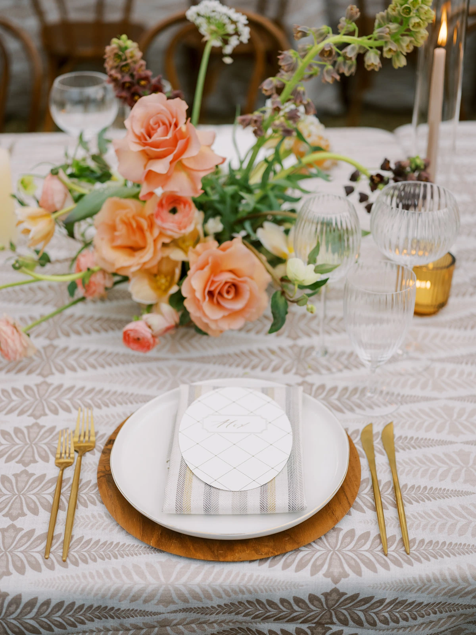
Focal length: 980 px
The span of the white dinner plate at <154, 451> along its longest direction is 10.5 inches.
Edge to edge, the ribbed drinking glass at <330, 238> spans 3.3 inches.
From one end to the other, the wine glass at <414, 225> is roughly 9.7 inches.
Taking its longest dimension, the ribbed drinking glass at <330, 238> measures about 7.9 inches.
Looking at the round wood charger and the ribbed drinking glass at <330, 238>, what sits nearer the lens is the round wood charger.
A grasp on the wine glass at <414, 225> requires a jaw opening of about 4.5 inches.
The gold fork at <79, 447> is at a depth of 45.2 inches.
